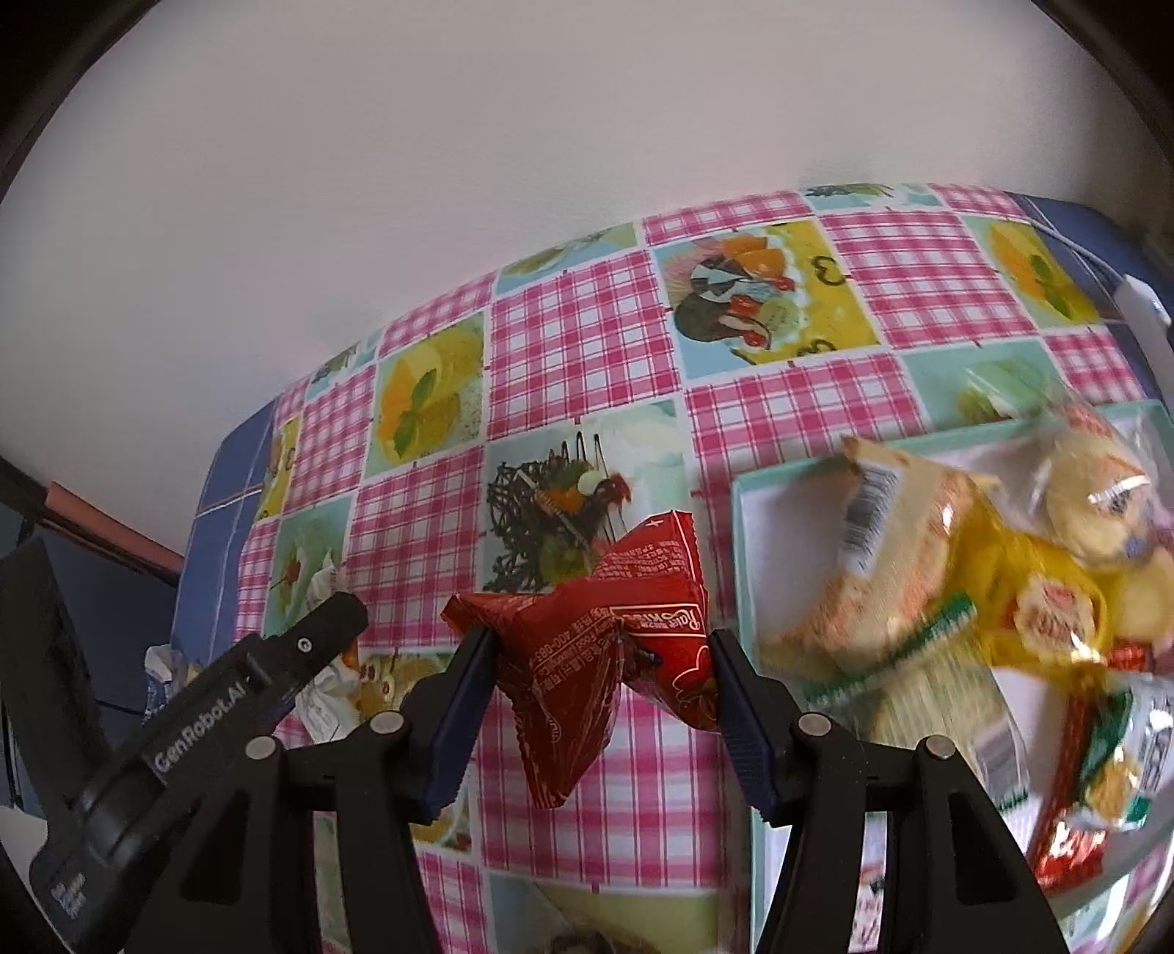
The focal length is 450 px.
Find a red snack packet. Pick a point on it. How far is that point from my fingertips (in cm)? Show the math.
Where the fingertips would meet: pixel (598, 640), depth ≈ 12.9 cm
Red snack packet: pixel (629, 624), depth ≈ 9.6 cm
Forward = object depth − fingertip depth = 9.6 − 12.9 = -3.3 cm
Right of the fingertips ≈ 0.7 cm
Down from the fingertips ≈ -1.3 cm
Total distance = √(forward² + right² + down²) = √((-3.3)² + 0.7² + (-1.3)²) = 3.6 cm
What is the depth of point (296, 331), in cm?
37.8
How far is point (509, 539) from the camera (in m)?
0.243
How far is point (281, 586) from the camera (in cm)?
31.7
